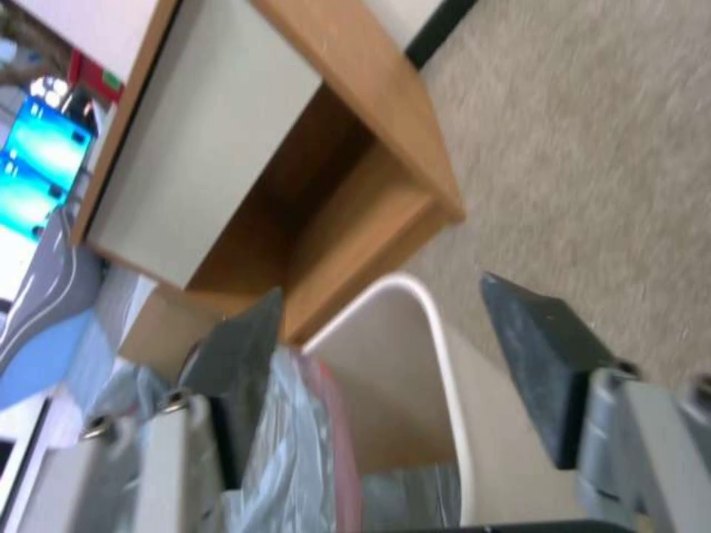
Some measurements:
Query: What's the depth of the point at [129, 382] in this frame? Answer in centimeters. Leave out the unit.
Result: 125.3
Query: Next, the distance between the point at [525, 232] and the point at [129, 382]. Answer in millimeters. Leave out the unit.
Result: 1312
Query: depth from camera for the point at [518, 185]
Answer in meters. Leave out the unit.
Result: 0.522
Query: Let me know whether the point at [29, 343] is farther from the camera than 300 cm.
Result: yes
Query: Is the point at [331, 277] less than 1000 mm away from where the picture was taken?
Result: yes
